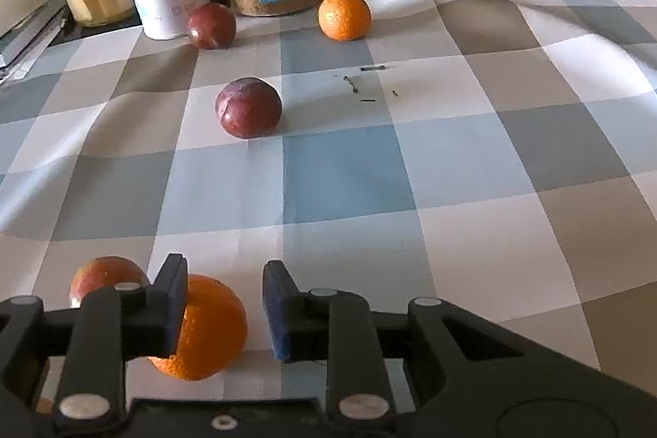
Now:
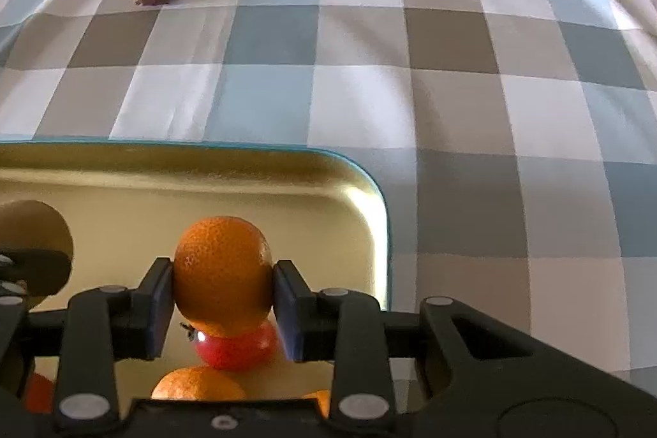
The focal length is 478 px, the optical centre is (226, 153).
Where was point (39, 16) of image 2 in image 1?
out of view
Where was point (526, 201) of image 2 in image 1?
out of view
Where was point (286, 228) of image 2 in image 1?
out of view
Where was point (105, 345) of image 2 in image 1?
on the gripper
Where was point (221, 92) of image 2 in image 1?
out of view
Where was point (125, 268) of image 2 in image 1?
out of view
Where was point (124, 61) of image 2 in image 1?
out of view
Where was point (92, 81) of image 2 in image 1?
out of view
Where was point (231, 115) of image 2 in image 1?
out of view
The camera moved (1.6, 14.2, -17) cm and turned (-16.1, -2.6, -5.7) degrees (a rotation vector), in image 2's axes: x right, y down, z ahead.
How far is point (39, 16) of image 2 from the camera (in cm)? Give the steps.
In image 1: out of view, so can't triangulate
Estimated depth ≈ 39.6 cm
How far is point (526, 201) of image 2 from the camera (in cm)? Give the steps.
In image 1: out of view, so can't triangulate
Estimated depth ≈ 22.6 cm
